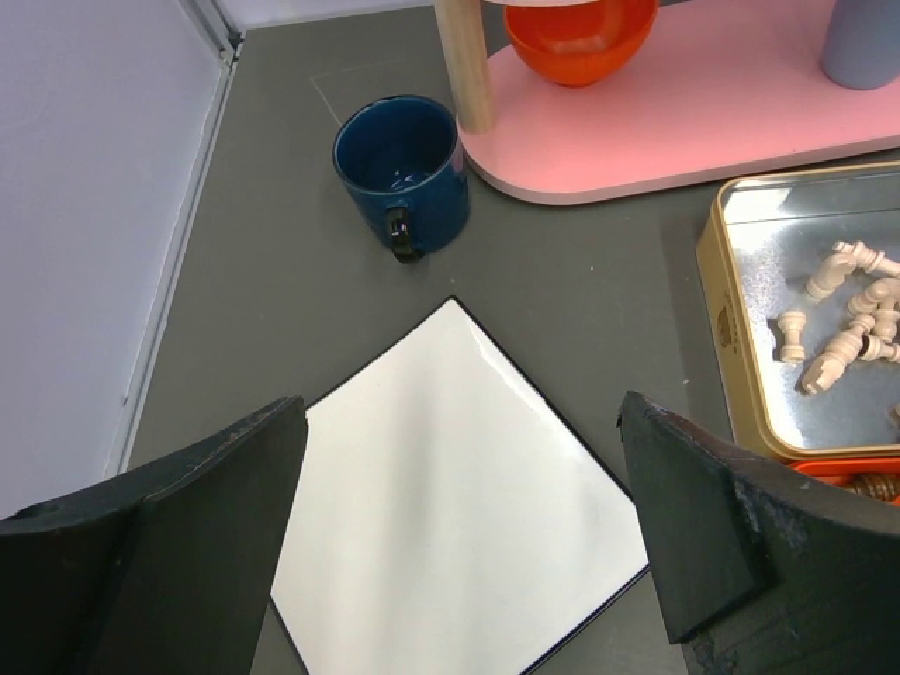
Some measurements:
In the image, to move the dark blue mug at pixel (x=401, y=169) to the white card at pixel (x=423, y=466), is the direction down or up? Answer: down
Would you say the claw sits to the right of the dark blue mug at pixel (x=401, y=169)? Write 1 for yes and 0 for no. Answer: 1
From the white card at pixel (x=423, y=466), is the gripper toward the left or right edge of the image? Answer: right
